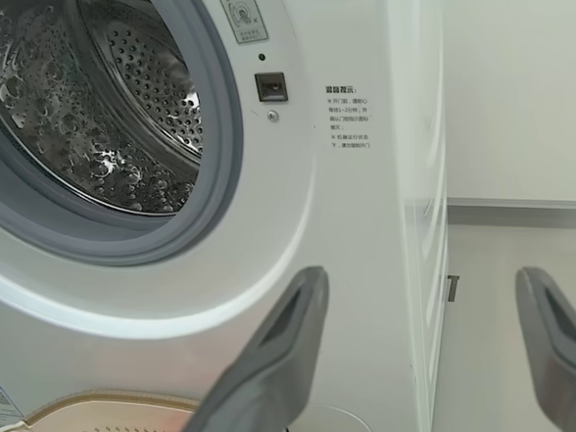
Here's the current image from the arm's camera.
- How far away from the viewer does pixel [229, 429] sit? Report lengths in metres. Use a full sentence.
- The camera sees pixel [229, 429] at a depth of 0.067 m.
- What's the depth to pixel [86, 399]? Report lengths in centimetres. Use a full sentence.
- The distance from the camera to pixel [86, 399] is 56.9 cm.
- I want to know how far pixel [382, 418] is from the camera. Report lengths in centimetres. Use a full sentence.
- From where the picture was taken, pixel [382, 418] is about 47.4 cm away.
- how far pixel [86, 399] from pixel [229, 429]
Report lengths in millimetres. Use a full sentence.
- Pixel [86, 399] and pixel [229, 429] are 569 mm apart.
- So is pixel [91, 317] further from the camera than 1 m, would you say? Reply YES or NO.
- NO
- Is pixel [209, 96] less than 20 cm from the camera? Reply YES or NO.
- NO
